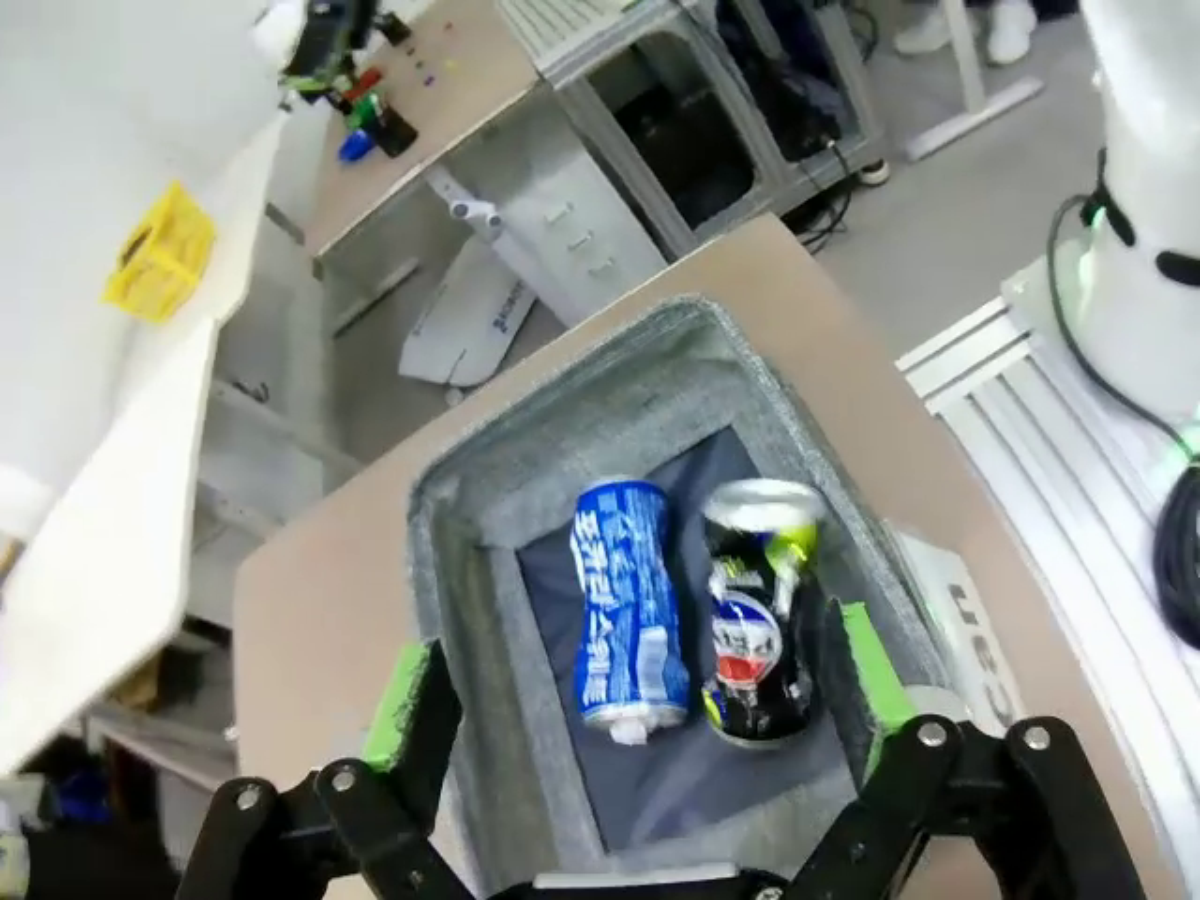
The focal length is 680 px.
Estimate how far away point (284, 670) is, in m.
0.521
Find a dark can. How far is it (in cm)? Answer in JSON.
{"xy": [760, 520], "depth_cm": 28.7}
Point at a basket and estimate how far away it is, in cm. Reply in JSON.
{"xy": [164, 254], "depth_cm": 127.4}
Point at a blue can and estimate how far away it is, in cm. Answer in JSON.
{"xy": [630, 674], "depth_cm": 31.6}
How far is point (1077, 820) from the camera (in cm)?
6.9
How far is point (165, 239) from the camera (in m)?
1.295
